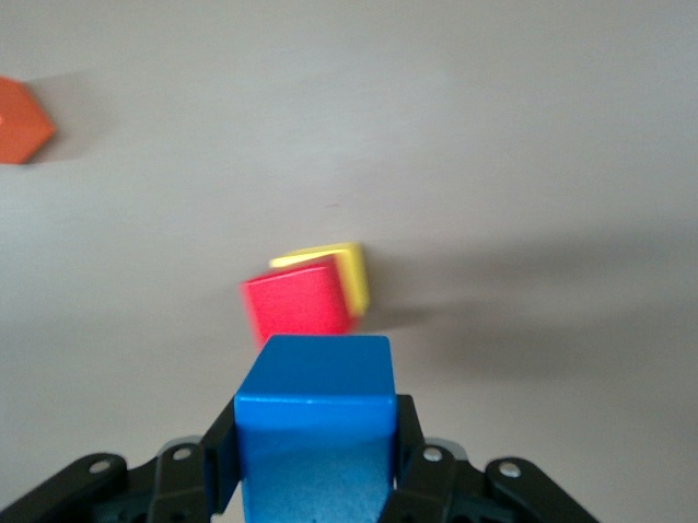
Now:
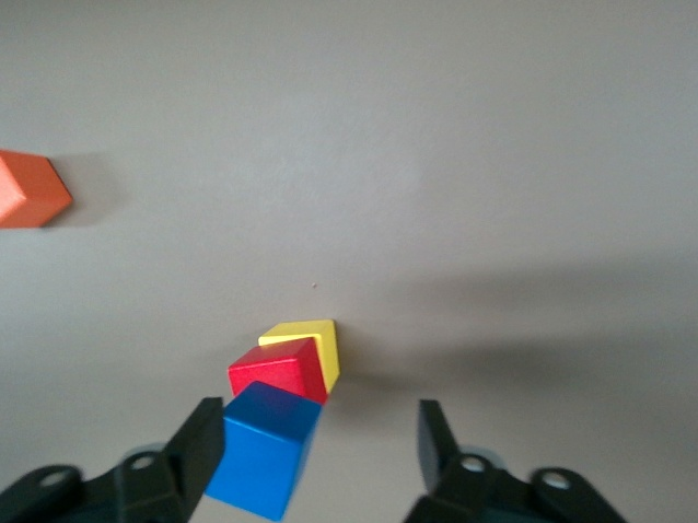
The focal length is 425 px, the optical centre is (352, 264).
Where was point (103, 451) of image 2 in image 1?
[116, 407]
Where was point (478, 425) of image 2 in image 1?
[527, 347]
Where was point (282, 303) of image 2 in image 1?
[300, 227]
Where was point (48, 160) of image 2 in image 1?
[24, 85]
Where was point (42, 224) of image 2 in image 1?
[23, 160]
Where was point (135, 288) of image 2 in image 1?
[134, 225]
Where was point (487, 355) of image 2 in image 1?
[535, 267]
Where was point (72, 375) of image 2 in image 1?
[75, 328]
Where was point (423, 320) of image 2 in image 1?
[461, 233]
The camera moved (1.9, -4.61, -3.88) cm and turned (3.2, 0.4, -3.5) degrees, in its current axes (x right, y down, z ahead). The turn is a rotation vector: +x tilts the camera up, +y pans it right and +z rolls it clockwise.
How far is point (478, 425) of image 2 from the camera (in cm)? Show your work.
Same point in image 1: (527, 347)
Lens distortion: small
Corrected for the turn = (527, 347) rotated by (-3.2, -0.4, 3.5) degrees = (520, 382)
Shift in y = 382 - 425 = -43 px
Pixels from centre = 382 - 264 = 118 px
Depth = (focal length · move down - pixels from centre · move ahead) / shift = (425 · (-4.61) - 118 · (-3.88)) / (-43) = (-1959.25 - (-457.84)) / (-43) = -1501.41 / (-43) = 34.9 cm
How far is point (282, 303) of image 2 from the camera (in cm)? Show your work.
Same point in image 1: (300, 227)
Lens distortion: small
Corrected for the turn = (300, 227) rotated by (-3.2, -0.4, 3.5) degrees = (299, 248)
Shift in y = 248 - 303 = -55 px
Pixels from centre = 248 - 264 = -16 px
Depth = (focal length · move down - pixels from centre · move ahead) / shift = (425 · (-4.61) - (-16) · (-3.88)) / (-55) = (-1959.25 - 62.08) / (-55) = -2021.33 / (-55) = 36.8 cm
